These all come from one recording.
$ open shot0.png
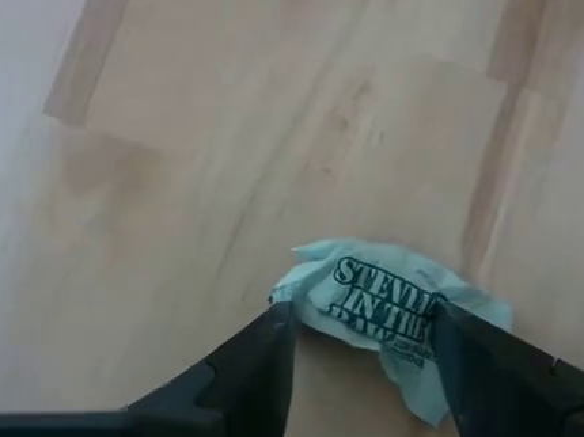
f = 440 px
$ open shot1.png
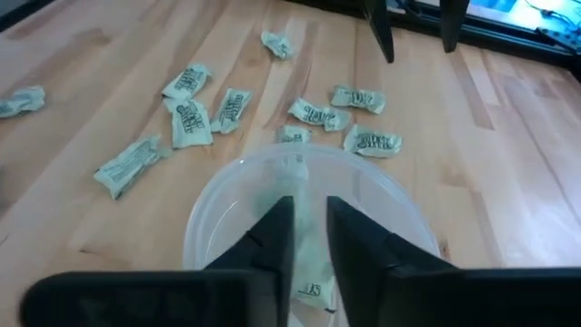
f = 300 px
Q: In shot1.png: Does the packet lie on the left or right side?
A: left
